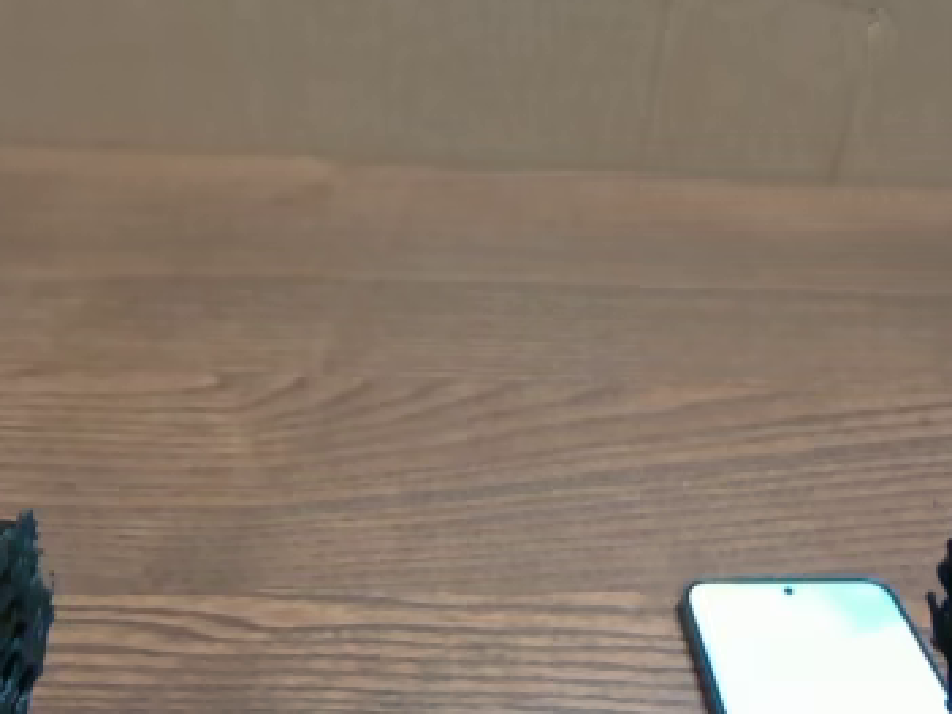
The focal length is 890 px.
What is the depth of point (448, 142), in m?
0.621
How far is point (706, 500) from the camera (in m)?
0.350
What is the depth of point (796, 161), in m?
0.642
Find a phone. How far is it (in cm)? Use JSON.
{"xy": [820, 674], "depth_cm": 27.5}
